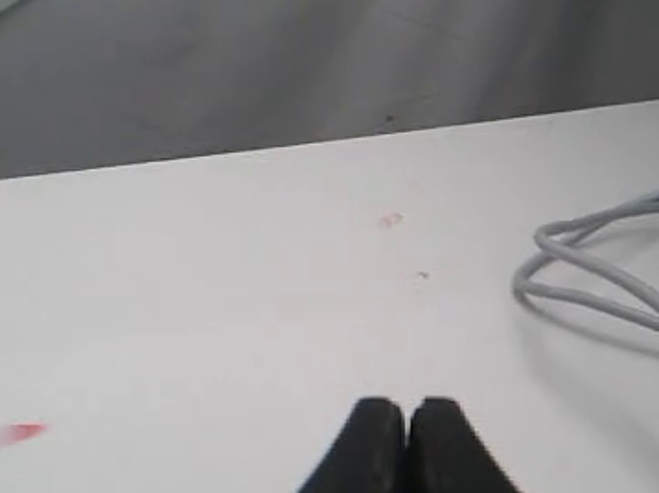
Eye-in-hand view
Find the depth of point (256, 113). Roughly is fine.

100 centimeters

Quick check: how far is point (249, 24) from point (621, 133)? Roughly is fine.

45 centimeters

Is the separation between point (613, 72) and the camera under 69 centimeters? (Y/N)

N

